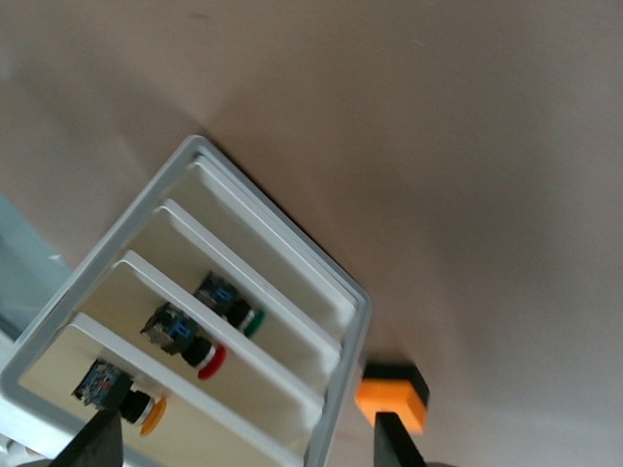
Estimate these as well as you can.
To remove the red-capped button seen at [183, 337] from the shot by discarding one half, right or left, which half goes? -> left
Quick one, camera's view: which side of the red-capped button seen at [183, 337] is farther from the gripper, left or right? -> left
